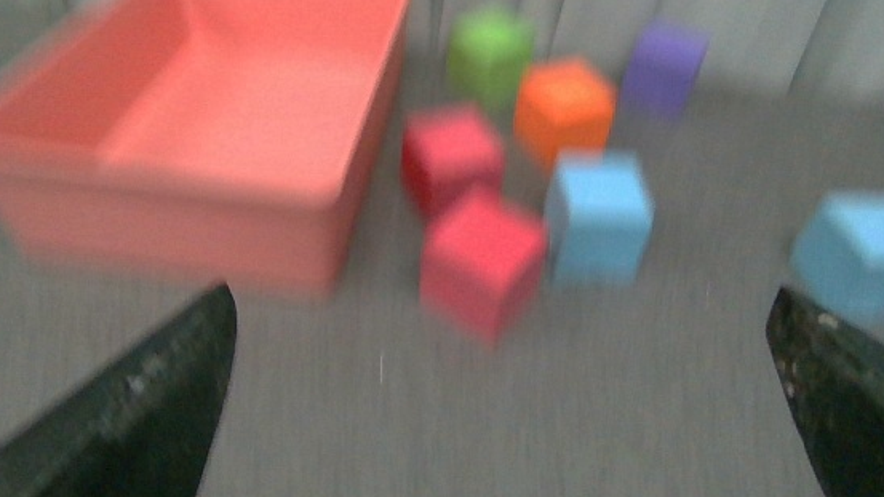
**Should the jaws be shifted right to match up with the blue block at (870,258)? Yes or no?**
Yes

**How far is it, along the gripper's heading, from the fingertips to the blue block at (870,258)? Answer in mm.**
249

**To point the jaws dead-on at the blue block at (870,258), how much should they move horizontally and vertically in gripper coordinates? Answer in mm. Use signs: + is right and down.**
269, 176

